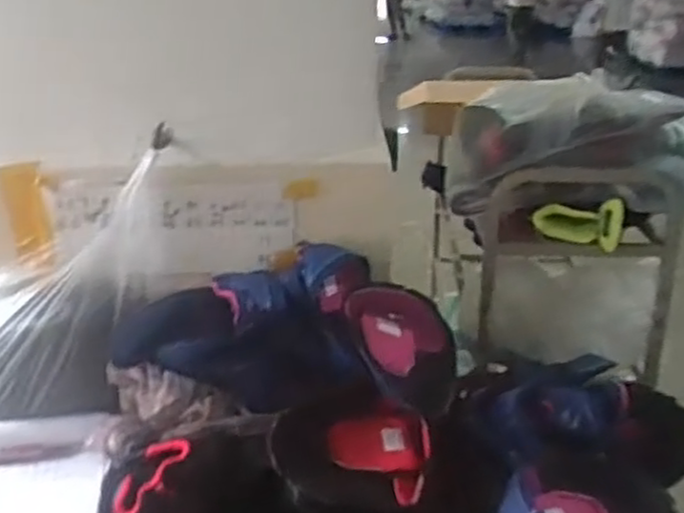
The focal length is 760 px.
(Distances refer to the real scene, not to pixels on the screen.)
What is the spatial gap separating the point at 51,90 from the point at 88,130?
77mm

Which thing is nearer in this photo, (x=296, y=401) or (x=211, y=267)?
(x=296, y=401)

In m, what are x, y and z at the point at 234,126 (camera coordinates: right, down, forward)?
(-0.168, -0.203, 1.184)

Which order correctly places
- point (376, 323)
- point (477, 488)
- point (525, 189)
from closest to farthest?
point (477, 488) < point (376, 323) < point (525, 189)

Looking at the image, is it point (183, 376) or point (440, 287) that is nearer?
point (183, 376)

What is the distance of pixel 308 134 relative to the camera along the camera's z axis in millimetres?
1138

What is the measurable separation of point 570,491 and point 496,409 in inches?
5.32

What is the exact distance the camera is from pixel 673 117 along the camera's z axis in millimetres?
1321

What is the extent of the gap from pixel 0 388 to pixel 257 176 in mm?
459

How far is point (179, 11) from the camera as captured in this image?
3.714ft

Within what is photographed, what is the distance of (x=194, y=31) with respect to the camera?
1.143 meters

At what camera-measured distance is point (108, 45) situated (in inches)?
44.24

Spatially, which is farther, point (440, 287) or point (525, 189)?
point (440, 287)

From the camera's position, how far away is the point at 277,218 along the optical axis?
1.107 metres

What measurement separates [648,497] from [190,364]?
0.593 metres

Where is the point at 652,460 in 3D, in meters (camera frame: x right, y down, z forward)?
(0.440, 0.289, 1.084)

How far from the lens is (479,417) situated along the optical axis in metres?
0.982

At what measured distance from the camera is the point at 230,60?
115.7 centimetres

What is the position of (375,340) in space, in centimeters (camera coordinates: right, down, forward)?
(4.6, 11.6, 104.9)

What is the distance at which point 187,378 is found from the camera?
1.007 meters

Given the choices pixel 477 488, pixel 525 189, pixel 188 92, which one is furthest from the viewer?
pixel 525 189

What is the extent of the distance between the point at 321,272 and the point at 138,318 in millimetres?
263

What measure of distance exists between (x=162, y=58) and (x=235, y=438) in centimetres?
58.3
